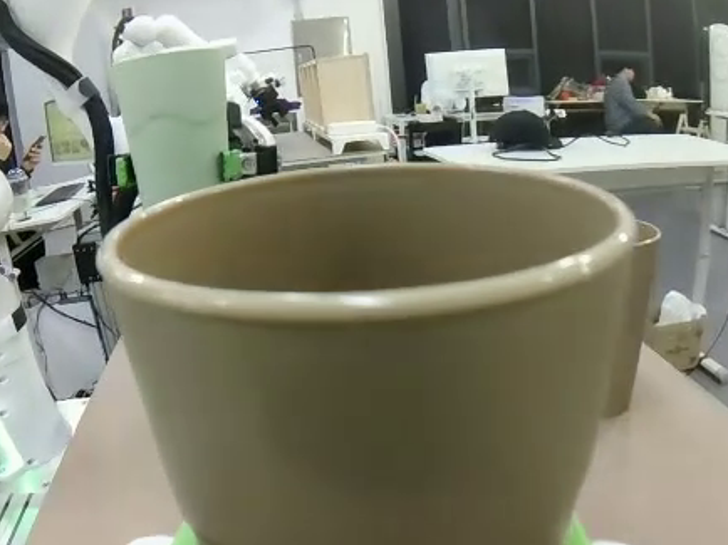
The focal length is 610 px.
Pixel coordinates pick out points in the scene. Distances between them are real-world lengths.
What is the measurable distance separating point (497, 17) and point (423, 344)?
629.5 centimetres

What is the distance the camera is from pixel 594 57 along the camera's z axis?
5.83 metres

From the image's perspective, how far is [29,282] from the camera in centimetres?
229.5

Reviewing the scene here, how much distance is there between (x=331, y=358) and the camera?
0.06m

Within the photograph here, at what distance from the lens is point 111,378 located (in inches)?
25.30

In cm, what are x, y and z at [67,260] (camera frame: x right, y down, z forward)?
(-120.7, -5.9, 225.3)

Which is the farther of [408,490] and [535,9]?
[535,9]

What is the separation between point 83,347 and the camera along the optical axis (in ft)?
7.57

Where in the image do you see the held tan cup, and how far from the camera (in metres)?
(378, 368), 0.056 metres

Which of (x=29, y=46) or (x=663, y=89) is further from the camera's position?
(x=663, y=89)

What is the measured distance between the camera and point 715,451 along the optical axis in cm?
41.8

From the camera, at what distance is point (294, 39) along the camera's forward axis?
543.1 centimetres

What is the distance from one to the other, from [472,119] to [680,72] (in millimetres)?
3115

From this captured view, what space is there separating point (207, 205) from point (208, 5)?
6014 millimetres

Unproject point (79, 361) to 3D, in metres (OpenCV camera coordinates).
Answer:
(-1.190, 0.363, 2.304)

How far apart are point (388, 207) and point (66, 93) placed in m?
0.62

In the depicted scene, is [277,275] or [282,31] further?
[282,31]

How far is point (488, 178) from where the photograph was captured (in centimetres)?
10.8
